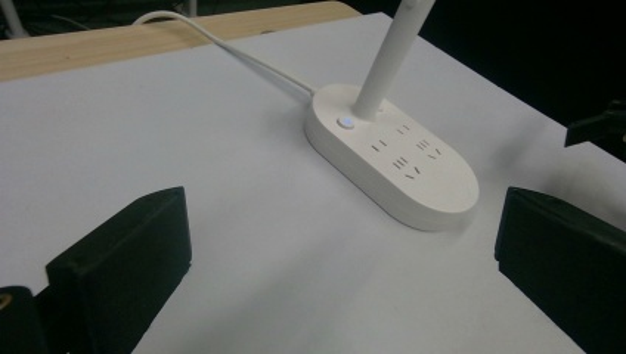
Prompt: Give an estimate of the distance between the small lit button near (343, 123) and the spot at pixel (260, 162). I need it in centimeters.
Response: 8.2 cm.

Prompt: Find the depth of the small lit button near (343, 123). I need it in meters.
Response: 0.289 m.

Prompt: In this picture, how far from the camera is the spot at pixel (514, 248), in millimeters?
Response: 81 mm.

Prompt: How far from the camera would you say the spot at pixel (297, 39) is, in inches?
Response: 17.5 in.

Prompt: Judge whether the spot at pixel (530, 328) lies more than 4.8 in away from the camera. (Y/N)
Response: Y.

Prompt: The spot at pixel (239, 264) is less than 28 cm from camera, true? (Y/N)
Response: Y.

